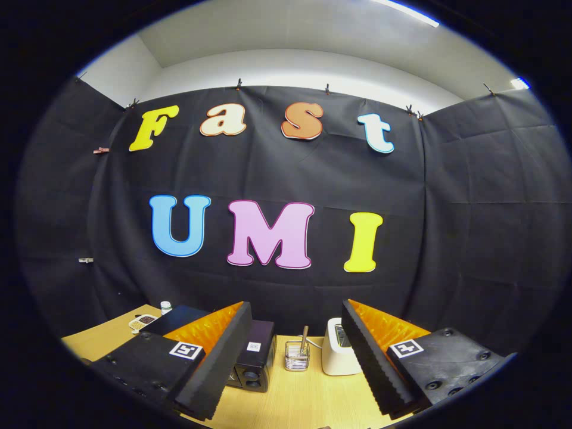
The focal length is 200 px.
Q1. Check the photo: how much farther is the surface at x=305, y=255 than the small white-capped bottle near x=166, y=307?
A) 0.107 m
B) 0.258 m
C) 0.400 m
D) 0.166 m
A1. B

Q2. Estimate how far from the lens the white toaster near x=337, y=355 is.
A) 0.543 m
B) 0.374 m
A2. B

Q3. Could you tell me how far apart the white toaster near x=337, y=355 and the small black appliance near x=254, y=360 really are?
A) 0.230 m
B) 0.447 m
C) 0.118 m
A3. A

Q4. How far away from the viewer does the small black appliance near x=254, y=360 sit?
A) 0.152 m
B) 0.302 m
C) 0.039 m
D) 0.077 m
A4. B

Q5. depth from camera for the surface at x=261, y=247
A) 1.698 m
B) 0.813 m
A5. B

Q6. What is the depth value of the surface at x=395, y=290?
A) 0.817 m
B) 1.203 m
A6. A

